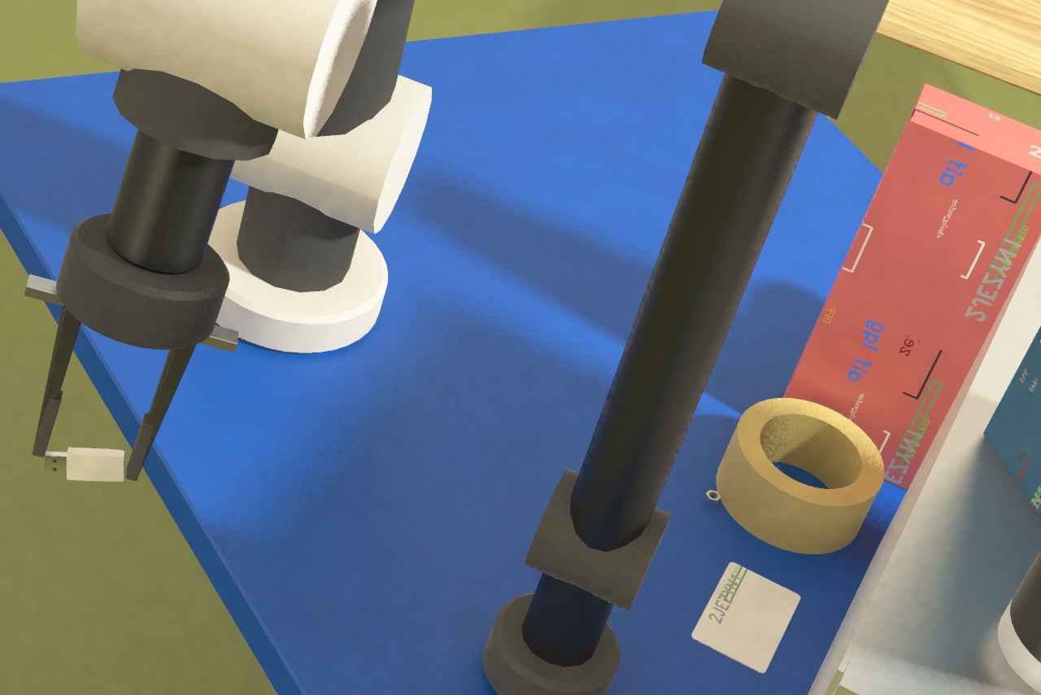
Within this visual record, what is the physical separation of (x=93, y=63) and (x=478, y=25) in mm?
592

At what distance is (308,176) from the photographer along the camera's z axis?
1.479m

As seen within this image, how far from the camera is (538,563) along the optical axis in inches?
51.24

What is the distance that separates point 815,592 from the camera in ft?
4.970

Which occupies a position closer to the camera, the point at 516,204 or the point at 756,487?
the point at 756,487

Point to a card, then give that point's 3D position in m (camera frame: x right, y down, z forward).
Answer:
[746, 617], at (0.151, 0.181, 1.477)

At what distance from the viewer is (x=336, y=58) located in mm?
1061

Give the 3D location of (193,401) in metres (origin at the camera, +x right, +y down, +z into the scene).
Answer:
(-0.223, 0.037, 1.497)

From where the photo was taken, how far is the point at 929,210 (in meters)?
1.492

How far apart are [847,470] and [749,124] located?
59.2 centimetres

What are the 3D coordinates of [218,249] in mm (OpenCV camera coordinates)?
(-216, -70, 1572)

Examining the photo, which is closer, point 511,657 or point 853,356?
point 511,657

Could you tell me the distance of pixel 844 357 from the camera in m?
1.579

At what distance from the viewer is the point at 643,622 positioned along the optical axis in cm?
144.9

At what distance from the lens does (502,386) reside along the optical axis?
1.594 metres

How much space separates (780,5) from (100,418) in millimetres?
1481

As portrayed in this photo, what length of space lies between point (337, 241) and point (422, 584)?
264 millimetres

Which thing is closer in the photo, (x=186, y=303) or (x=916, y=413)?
(x=186, y=303)
